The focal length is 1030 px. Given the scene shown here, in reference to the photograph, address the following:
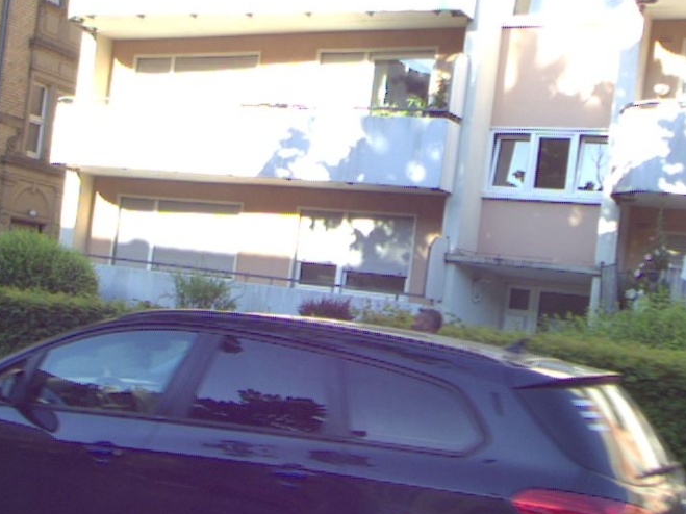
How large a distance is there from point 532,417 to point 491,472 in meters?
0.25

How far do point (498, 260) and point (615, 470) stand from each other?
12357mm

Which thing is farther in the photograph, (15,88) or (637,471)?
(15,88)

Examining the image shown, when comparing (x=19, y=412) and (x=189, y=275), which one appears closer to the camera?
(x=19, y=412)

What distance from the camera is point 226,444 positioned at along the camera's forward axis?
411 cm

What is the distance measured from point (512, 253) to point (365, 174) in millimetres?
2671

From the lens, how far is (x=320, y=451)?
3929 mm

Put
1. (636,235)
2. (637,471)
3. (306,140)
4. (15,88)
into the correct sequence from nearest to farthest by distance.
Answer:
(637,471) → (636,235) → (306,140) → (15,88)

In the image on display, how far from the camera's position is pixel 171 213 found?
1998 cm

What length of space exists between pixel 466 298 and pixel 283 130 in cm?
406

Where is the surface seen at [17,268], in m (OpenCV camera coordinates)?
(-5.03, 0.19, 15.62)

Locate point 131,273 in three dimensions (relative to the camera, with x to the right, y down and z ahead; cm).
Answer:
(-379, 28, 1818)

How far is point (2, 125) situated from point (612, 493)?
23.6 meters

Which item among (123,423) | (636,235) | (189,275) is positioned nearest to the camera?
(123,423)

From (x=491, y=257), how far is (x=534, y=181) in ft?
4.42

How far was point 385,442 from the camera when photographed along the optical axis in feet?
13.2

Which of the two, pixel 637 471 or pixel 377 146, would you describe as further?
pixel 377 146

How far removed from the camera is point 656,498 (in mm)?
3850

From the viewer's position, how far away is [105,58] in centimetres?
2086

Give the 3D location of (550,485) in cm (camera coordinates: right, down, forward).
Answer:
(74, 79, 368)

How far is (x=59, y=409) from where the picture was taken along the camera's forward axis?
458 centimetres

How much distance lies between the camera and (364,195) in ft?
58.6

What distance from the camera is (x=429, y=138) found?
1625 cm
